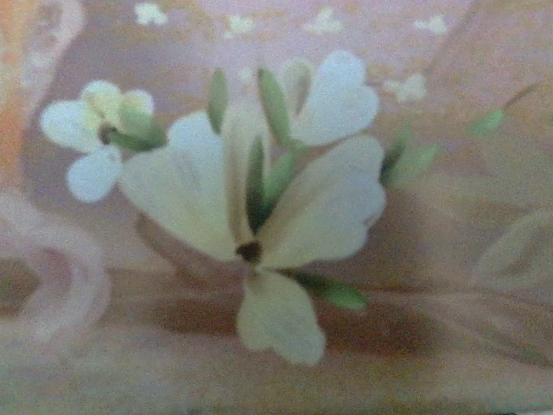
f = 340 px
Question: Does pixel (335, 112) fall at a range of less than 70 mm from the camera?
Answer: nope

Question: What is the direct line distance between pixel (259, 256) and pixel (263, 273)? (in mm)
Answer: 6 mm

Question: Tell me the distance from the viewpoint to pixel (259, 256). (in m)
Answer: 0.118 m

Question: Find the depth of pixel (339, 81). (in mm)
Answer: 126 mm

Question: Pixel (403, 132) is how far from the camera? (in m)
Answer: 0.128 m

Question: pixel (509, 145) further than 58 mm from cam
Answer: yep

